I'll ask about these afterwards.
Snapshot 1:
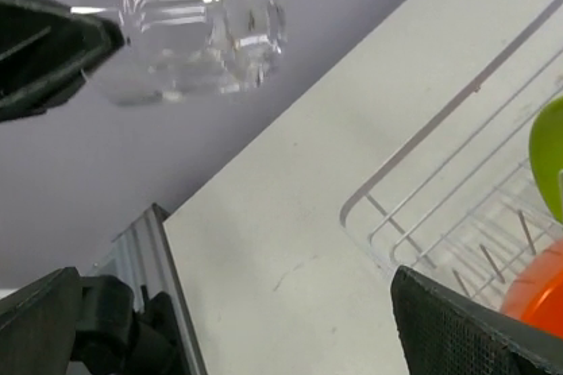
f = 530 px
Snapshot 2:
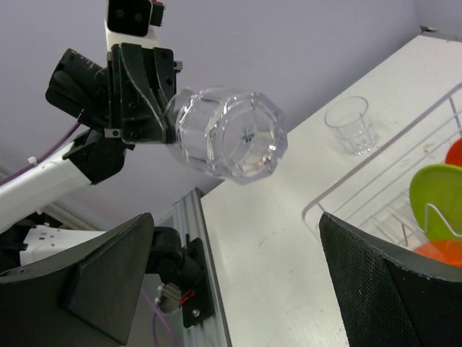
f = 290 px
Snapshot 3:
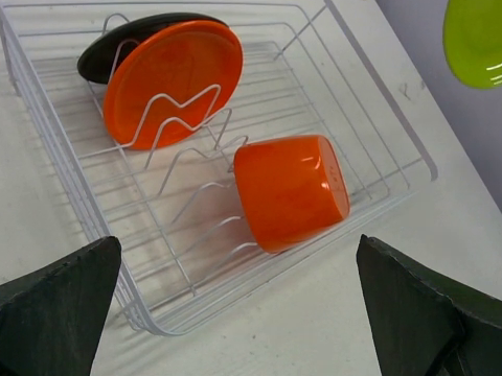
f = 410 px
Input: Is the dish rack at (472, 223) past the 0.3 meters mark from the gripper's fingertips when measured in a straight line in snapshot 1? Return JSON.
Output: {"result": true}
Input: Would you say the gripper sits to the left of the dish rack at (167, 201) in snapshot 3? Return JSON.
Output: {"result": false}
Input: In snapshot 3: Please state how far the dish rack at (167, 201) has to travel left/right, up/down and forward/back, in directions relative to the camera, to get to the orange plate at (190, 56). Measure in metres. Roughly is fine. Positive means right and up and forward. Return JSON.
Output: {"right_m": 0.03, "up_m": 0.13, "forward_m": -0.05}
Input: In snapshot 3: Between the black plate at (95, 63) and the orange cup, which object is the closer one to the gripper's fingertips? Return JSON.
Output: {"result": "orange cup"}
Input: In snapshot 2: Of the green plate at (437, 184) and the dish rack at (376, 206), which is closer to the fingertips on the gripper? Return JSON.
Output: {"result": "green plate"}
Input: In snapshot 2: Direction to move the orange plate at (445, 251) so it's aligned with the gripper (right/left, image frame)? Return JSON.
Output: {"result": "left"}
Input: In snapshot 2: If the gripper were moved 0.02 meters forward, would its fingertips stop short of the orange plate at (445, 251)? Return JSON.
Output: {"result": true}
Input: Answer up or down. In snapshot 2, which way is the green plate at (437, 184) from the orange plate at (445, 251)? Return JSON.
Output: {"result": "up"}
